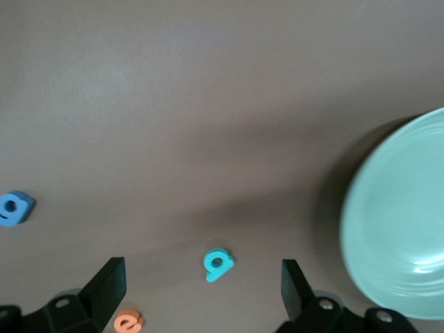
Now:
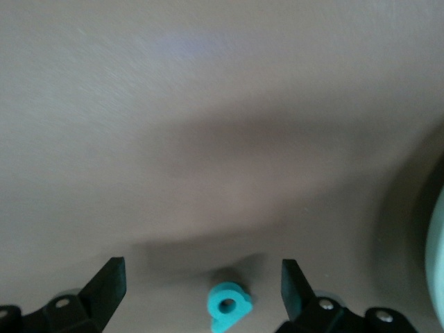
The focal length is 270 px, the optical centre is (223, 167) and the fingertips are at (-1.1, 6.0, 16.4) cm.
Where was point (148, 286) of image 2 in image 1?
[164, 249]
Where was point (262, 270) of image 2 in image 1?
[241, 239]
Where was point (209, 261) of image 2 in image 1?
[205, 232]
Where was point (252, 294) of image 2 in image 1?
[234, 256]
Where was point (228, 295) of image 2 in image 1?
[218, 255]
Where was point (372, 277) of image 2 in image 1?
[315, 245]
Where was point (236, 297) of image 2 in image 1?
[223, 257]
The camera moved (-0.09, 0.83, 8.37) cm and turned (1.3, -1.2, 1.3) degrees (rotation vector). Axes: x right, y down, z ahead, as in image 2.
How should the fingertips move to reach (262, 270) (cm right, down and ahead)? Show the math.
In image 1: (241, 239)
Lens distortion: small
Without the rotation = (241, 239) rotated by (-1.3, 1.2, -1.3) degrees = (249, 245)
Shift in y = 245 - 270 = -25 px
Pixels from centre = 245 - 167 = 78 px
Depth = (focal length * move down - pixels from centre * move ahead) / shift = (270 * 0.83 - 78 * 8.37) / (-25) = (224.1 - 652.86) / (-25) = -428.76 / (-25) = 17.2 cm
Right of the camera = (x - centre x) * depth / focal length = (262 - 223) * 17.2 / 270 = 2.5 cm
Down from the camera = (y - centre y) * depth / focal length = (270 - 167) * 17.2 / 270 = 6.6 cm
From the fingertips = (right, down, depth) - fingertips = (2.5, 6.6, 17.2) - (-1.1, 6.0, 16.4) = (3.6, 0.6, 0.8) cm
Is that point where the fingertips would close? maybe
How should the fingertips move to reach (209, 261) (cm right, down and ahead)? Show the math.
In image 1: (205, 232)
Lens distortion: small, but the parallax is too slight for a reliable depth
Estimated depth: about 16.8 cm
Right of the camera = (x - centre x) * depth / focal length = (209 - 223) * 16.8 / 270 = -0.9 cm
Down from the camera = (y - centre y) * depth / focal length = (261 - 167) * 16.8 / 270 = 5.8 cm
From the fingertips = (right, down, depth) - fingertips = (-0.9, 5.8, 16.8) - (-1.1, 6.0, 16.4) = (0.2, -0.2, 0.4) cm
Is that point where the fingertips would close? yes
